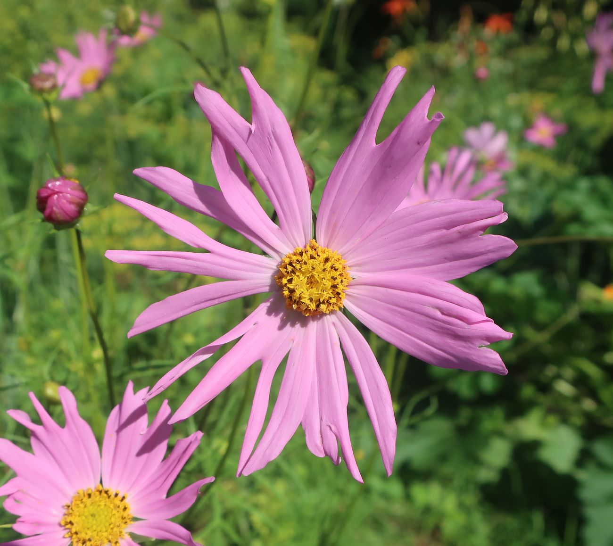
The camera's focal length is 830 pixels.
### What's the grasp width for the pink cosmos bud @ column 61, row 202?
10 millimeters

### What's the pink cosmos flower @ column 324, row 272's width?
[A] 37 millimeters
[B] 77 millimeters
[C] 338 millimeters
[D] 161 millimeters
[B] 77 millimeters

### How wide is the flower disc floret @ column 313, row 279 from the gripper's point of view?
15 millimeters

